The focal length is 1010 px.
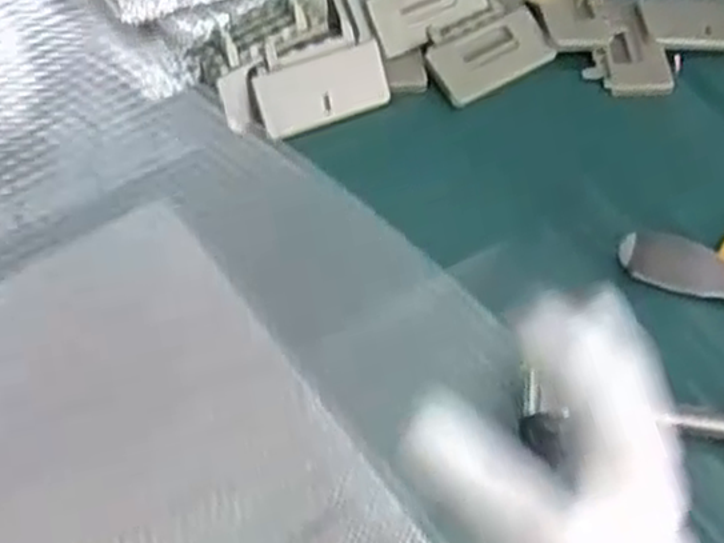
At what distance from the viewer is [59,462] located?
17.54 inches

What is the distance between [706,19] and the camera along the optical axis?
0.687m

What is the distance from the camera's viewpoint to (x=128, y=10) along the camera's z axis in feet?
1.974

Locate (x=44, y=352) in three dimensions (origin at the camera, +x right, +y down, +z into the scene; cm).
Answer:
(-14.1, 3.6, 45.1)

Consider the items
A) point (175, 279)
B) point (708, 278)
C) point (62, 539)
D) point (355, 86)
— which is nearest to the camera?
point (62, 539)

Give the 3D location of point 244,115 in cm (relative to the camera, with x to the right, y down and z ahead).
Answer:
(-7.2, -9.6, 61.8)

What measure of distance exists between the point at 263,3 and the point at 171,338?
9.73 inches

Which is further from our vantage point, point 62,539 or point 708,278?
point 708,278

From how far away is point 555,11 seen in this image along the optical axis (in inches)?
27.32

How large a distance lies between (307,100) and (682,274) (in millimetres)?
246

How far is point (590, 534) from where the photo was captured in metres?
0.306

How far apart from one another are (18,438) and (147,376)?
0.203 feet

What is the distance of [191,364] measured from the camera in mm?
478

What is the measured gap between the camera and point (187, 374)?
475 mm

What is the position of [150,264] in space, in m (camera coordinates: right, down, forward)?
(-0.102, -0.003, 0.488)

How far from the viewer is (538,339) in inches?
12.27

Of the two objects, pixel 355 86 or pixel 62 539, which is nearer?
pixel 62 539

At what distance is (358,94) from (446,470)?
1.244 ft

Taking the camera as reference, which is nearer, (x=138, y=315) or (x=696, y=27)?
(x=138, y=315)

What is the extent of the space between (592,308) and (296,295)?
0.932 ft

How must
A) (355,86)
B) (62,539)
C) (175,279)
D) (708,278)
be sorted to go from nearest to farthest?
1. (62,539)
2. (175,279)
3. (708,278)
4. (355,86)

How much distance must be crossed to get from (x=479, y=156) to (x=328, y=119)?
0.620 ft

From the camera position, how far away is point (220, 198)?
0.577m
